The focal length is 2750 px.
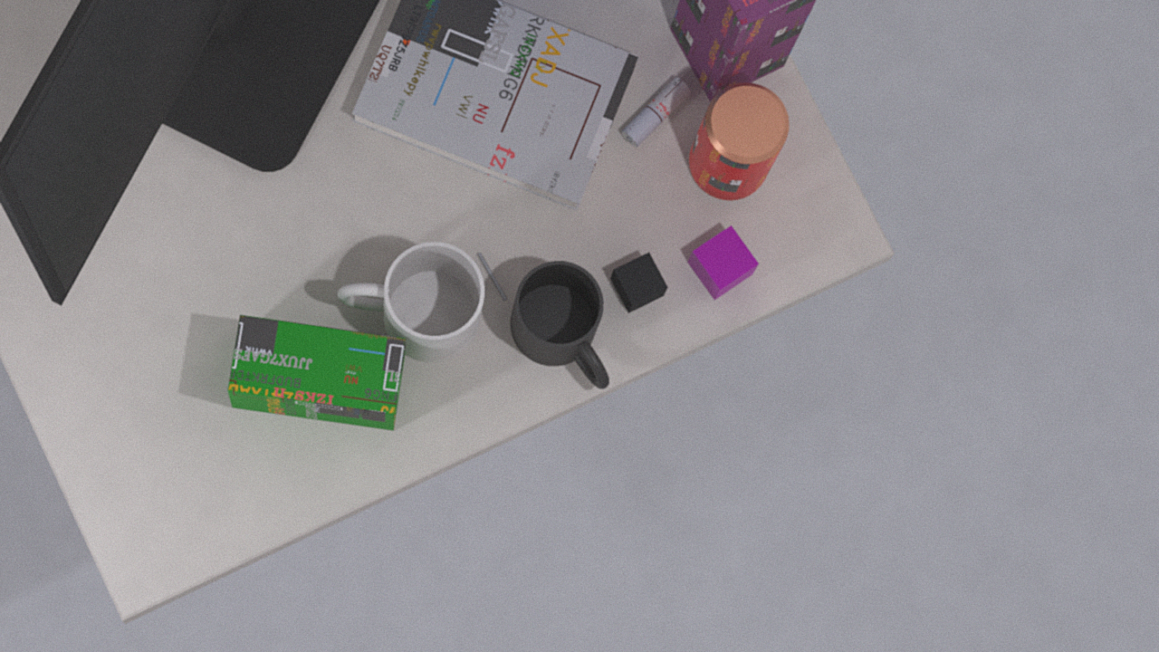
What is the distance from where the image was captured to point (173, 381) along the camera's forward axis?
2188mm

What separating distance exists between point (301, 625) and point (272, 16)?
875 mm

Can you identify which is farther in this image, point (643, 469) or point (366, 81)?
point (643, 469)

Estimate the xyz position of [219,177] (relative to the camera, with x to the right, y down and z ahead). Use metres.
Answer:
(-0.292, -0.120, 2.225)

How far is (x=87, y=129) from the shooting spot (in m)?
1.86

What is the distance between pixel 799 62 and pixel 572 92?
885 millimetres

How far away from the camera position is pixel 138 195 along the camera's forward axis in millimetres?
2217

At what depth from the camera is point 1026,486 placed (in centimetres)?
299.8

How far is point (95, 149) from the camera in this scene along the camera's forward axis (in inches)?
75.30

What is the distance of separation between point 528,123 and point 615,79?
0.08 meters

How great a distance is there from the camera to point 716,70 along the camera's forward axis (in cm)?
220.1

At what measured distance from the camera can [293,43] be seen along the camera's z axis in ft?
7.36

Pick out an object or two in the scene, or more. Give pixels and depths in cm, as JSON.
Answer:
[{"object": "can", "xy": [738, 140], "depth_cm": 213.6}, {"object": "mug", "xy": [560, 318], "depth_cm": 221.7}]

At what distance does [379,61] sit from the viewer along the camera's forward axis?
7.322 ft

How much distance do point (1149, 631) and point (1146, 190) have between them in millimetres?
494

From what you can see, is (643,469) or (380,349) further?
(643,469)

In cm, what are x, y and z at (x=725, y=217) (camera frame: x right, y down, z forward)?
(12.0, -8.9, 224.9)
